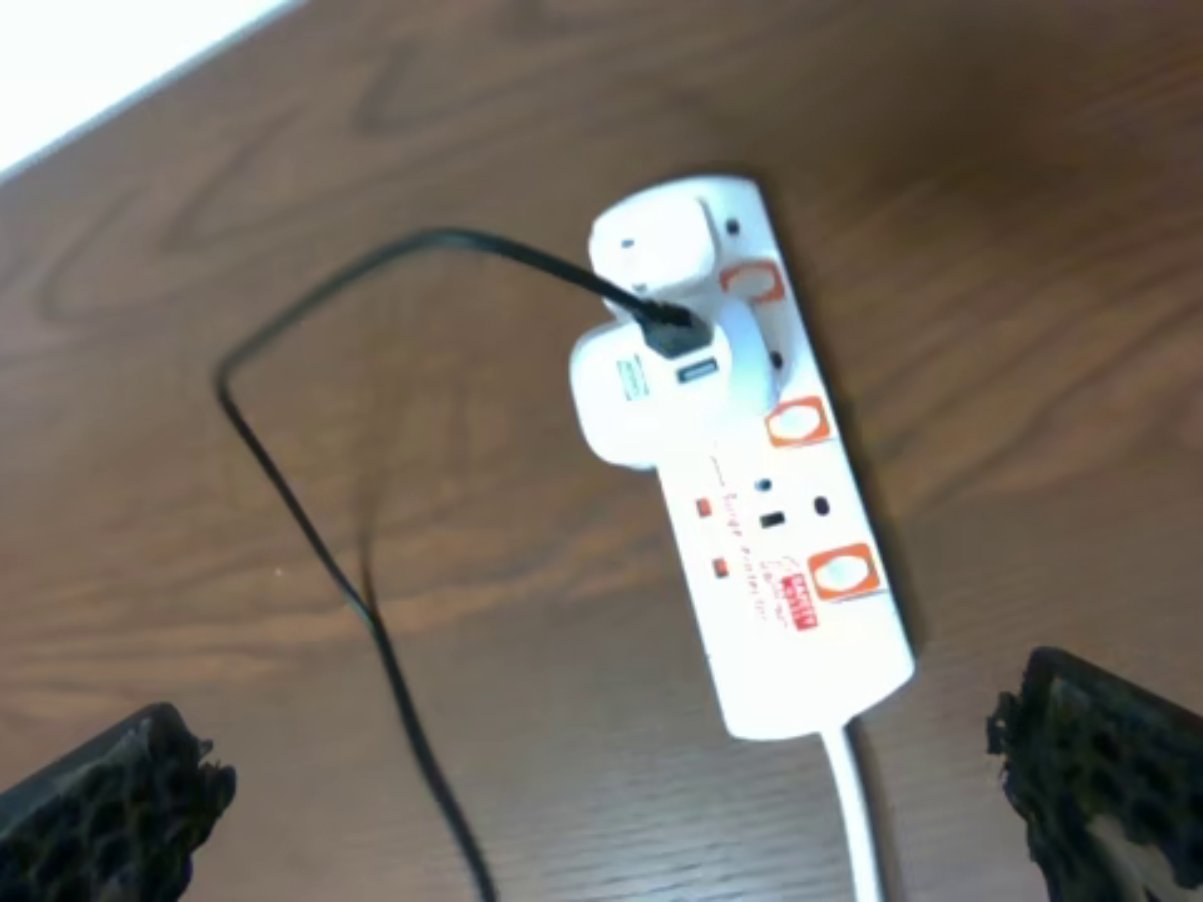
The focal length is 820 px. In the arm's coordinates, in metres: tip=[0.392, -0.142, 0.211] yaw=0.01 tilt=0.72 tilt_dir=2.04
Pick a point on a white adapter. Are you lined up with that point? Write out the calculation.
White adapter: pixel (718, 417)
Going straight down, the gripper lands at: (786, 663)
Error right in the image ≈ -0.014 m
Error up in the image ≈ 0.079 m
Image right, in the arm's axes = (cos(yaw), sin(yaw)) = (cos(0.01), sin(0.01)) = (1.000, 0.010)
Image up, in the arm's axes = (-sin(yaw), cos(yaw)) = (-0.010, 1.000)
Move = error right · image right + error up · image up = -0.014 · (1.000, 0.010) + 0.079 · (-0.010, 1.000) = (-0.015, 0.079) m
Goal = tip + move = (0.392, -0.142) + (-0.015, 0.079) = (0.377, -0.063) m
Distance to move = √((-0.015)² + 0.079²) = 0.080 m
Lined up (within 0.02 m)? 0.080 ≥ 0.02, so no
